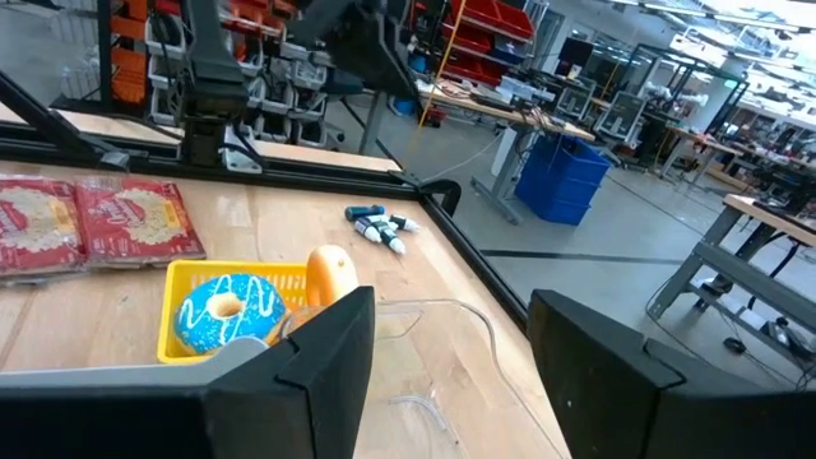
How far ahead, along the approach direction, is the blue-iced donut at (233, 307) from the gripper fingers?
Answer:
Around 19.1 centimeters to go.
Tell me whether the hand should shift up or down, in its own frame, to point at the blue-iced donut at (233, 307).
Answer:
Shift down.
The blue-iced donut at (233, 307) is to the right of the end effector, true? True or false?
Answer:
false
